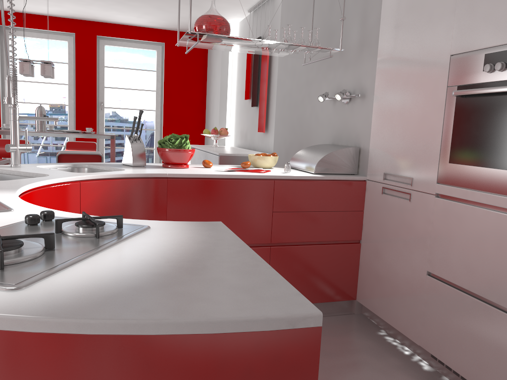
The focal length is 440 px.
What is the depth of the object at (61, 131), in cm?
480.8
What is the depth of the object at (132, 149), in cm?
262.6
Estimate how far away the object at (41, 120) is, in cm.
473.9
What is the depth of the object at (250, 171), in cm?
265.9
